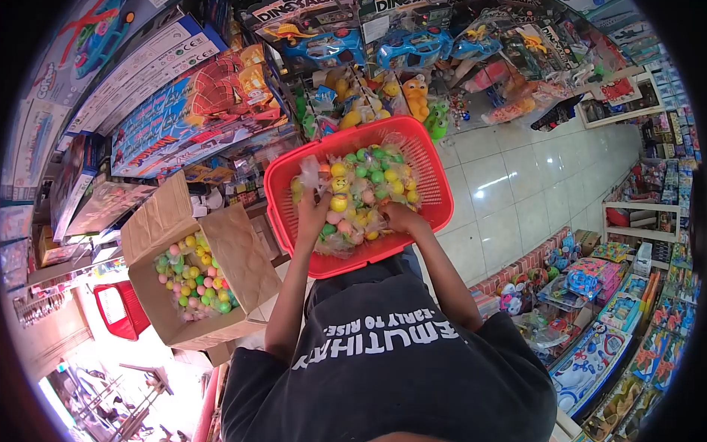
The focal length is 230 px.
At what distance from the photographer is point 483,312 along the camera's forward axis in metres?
1.135

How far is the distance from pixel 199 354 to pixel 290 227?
1.267 m

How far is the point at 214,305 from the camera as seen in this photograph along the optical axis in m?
0.646

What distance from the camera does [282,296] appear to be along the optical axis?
0.414 metres

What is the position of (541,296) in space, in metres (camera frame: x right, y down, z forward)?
(1.189, 0.476, 1.034)

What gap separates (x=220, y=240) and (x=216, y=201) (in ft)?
2.782

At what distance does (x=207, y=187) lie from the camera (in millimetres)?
763

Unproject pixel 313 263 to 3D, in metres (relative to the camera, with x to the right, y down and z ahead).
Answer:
(-0.101, 0.107, 0.576)

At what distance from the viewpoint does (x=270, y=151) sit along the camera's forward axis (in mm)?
1026

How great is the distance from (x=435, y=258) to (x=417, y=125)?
0.302 m

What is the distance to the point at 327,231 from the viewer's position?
0.608m

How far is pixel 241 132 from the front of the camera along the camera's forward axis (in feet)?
1.429

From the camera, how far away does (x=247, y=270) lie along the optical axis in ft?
1.744

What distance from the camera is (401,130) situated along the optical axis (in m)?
0.546

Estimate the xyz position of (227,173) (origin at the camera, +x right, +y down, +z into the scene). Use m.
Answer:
(-0.467, -0.177, 0.749)

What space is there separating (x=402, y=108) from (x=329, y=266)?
0.525 m

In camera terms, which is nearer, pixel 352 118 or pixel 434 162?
pixel 434 162

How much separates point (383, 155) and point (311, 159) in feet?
0.842

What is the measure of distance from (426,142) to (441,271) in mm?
294

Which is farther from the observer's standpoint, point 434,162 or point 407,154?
point 407,154
